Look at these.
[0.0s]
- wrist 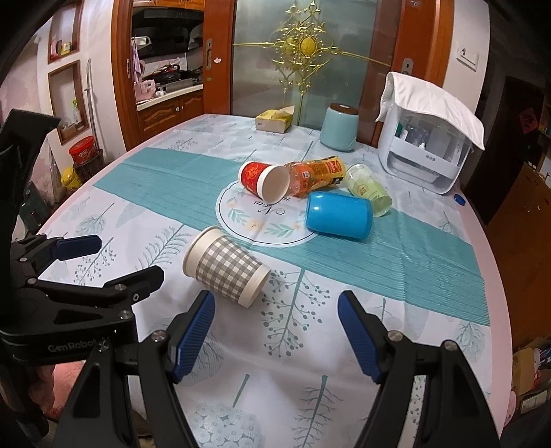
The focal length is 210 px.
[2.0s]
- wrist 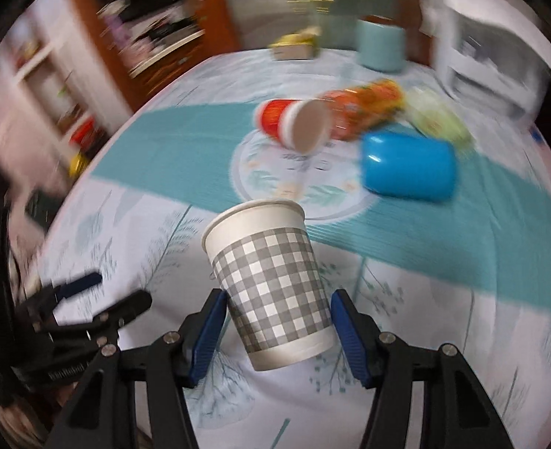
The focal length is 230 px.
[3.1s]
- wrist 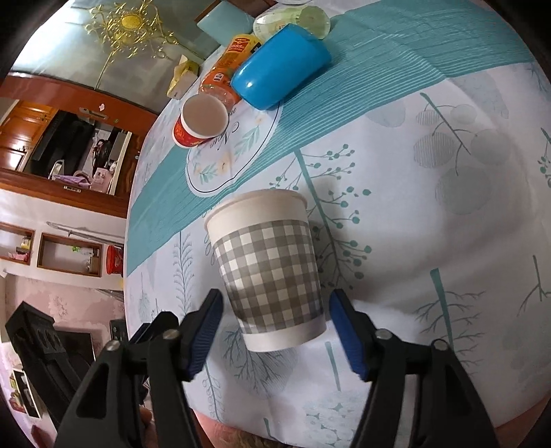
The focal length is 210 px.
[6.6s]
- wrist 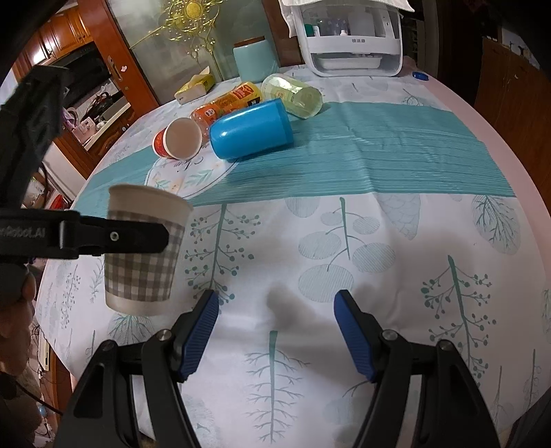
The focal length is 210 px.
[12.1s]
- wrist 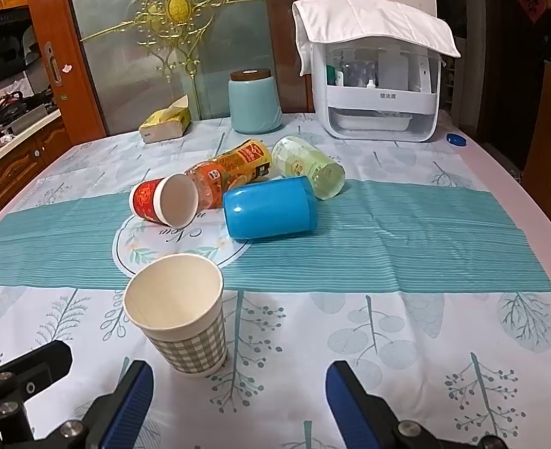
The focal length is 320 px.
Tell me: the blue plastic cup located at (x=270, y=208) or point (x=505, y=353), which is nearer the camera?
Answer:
point (x=505, y=353)
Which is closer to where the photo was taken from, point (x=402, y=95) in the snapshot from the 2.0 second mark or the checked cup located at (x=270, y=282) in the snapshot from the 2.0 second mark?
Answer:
checked cup located at (x=270, y=282) in the snapshot from the 2.0 second mark
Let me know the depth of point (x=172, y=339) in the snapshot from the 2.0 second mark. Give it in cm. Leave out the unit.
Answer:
7.2
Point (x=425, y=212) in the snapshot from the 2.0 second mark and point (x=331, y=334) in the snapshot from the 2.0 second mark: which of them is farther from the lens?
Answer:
point (x=425, y=212) in the snapshot from the 2.0 second mark
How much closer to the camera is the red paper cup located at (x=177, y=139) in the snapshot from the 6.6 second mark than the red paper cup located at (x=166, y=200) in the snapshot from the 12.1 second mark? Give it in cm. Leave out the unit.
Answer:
9.4
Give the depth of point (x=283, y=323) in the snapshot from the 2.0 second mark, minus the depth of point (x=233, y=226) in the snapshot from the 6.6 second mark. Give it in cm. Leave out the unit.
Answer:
-11.2
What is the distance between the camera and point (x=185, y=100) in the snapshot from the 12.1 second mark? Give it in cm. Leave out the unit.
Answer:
74.0
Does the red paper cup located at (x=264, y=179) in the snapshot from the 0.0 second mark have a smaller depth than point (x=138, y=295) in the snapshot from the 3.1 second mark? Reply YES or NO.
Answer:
YES.
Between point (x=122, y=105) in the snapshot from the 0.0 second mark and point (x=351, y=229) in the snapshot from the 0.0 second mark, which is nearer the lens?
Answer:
point (x=351, y=229) in the snapshot from the 0.0 second mark
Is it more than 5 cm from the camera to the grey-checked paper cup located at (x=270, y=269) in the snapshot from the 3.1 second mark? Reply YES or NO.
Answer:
YES.
